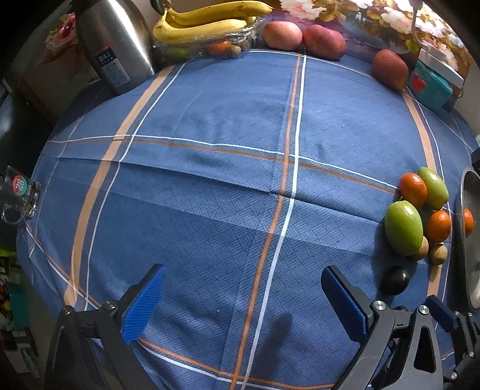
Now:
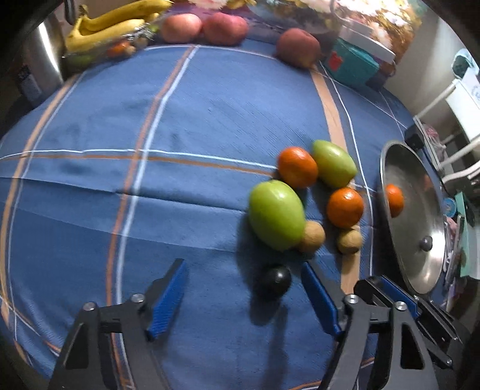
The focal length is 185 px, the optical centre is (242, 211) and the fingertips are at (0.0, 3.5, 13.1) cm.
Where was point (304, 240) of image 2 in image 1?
[419, 250]
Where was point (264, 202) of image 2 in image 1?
[401, 218]
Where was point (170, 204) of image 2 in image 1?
[325, 210]
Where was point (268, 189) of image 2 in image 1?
[404, 207]
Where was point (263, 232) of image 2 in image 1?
[398, 241]
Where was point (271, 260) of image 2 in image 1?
[392, 264]
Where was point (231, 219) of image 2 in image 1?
[371, 229]
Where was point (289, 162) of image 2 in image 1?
[411, 186]
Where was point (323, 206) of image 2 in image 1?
[424, 222]
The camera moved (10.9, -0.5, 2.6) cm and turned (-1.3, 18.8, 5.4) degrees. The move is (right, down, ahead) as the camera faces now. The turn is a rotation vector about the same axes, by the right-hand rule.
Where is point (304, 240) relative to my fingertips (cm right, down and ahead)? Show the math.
In image 1: (419, 250)
Lens distortion: too large to triangulate
Depth by eye ≈ 13.0 cm
Right of the camera ≈ 4.6 cm
Down from the camera ≈ 2.2 cm
From the fingertips = (right, down, depth) - fingertips = (4.6, 2.2, 13.0) - (0.0, 3.5, 13.1) = (4.6, -1.3, -0.1) cm
Is that point where the fingertips would close? maybe
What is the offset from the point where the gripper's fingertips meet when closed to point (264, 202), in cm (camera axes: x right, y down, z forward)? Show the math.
In image 1: (401, 218)
Lens distortion: too large to triangulate
Depth by eye ≈ 12.0 cm
Right of the camera = (x - centre x) · depth / focal length = (264 - 242) · 12.0 / 185 = 1.4 cm
Down from the camera = (y - centre y) · depth / focal length = (202 - 211) · 12.0 / 185 = -0.6 cm
From the fingertips = (right, down, depth) - fingertips = (1.4, -0.6, 12.0) - (0.0, 3.5, 13.1) = (1.4, -4.1, -1.1) cm
Is that point where the fingertips would close? no
